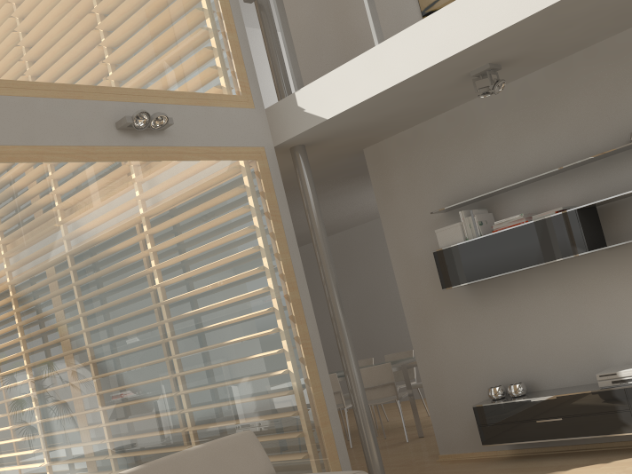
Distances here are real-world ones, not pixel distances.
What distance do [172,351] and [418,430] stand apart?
3791 mm

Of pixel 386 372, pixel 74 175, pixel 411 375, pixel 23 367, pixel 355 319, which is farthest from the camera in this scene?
pixel 355 319

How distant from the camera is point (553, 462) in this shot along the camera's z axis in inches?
214

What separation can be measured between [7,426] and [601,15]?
13.5ft

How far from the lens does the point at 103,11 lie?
5.19 metres

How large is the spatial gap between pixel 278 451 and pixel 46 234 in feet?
6.85

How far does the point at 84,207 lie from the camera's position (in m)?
4.72

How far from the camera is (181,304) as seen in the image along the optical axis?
5.02 meters

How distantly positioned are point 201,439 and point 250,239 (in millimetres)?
1461

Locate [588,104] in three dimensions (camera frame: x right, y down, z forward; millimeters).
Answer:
(1856, -901, 5400)

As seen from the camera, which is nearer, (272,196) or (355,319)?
(272,196)

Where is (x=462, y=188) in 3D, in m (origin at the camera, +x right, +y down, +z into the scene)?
(1.14, -0.38, 6.15)

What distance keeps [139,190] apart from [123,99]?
2.00 ft

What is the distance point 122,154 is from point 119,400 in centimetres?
155

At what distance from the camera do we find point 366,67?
5.30 metres

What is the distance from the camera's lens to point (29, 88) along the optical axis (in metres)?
4.67

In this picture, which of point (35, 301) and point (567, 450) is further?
point (567, 450)

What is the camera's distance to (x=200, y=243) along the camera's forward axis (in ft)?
17.2

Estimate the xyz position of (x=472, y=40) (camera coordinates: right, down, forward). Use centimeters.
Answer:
(93, -117, 473)

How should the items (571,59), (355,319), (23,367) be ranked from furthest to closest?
(355,319)
(571,59)
(23,367)

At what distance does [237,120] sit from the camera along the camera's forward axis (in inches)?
228

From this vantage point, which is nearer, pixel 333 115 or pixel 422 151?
pixel 333 115

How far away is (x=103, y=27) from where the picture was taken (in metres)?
5.16
